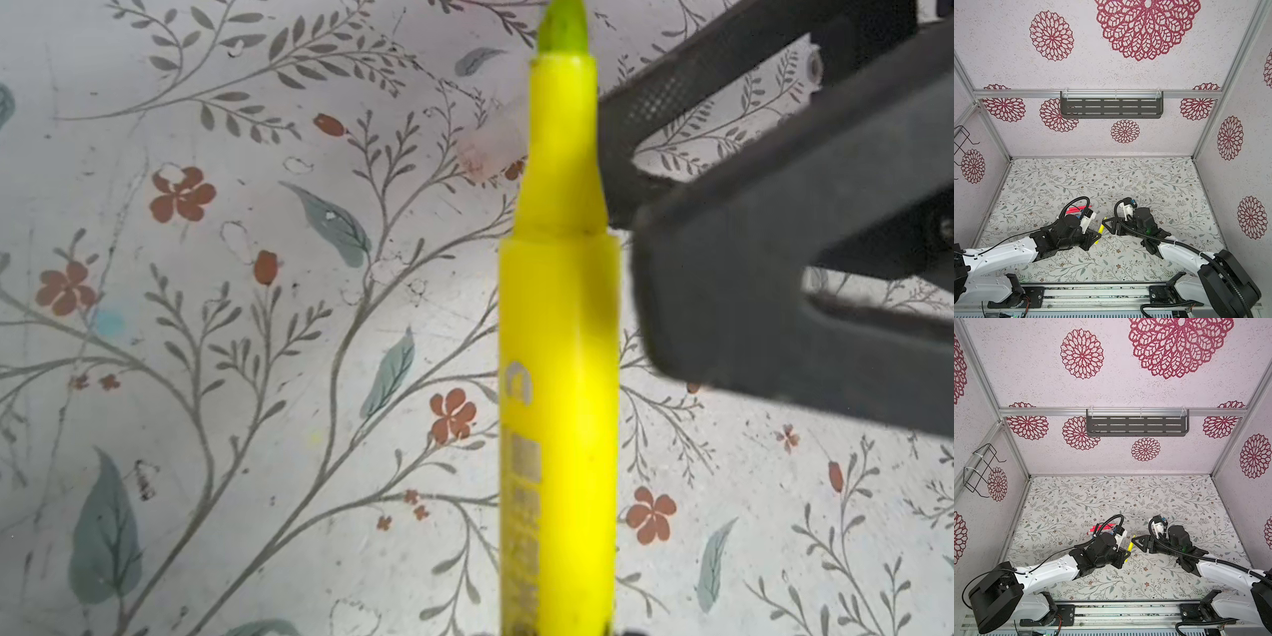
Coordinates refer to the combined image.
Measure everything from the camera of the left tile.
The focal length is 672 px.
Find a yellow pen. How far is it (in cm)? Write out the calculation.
Location: (560, 370)
Edges: (500, 441), (618, 441)
Apparent size = 618 - 500 = 118 px
True size ≈ 1.4 cm
Distance = focal length · true size / apparent size = 672 · 1.4 / 118 = 8.0 cm
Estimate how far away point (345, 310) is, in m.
0.20
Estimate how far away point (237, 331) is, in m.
0.18
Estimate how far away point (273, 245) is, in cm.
19.6
